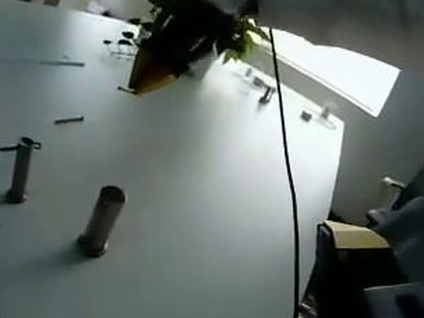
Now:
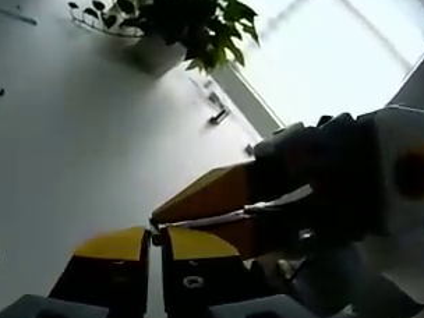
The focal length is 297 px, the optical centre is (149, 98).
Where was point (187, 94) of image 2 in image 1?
[233, 85]
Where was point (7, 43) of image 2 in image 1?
[70, 84]
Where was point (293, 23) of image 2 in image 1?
out of view
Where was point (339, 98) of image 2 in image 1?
hidden
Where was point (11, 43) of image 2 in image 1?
[73, 83]
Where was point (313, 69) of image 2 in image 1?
hidden
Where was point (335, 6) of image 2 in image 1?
out of view
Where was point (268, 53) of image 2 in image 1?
hidden
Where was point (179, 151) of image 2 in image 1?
[239, 129]
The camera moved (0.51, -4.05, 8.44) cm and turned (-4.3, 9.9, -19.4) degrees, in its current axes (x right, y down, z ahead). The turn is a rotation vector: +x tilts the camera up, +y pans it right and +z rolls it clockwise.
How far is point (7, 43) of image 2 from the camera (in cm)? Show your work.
Match in image 1: (70, 84)
Lens distortion: too large to triangulate
Depth: about 38.9 cm
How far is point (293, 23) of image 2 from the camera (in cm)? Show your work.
Match in image 1: out of view, so can't triangulate
Depth: about 227.0 cm
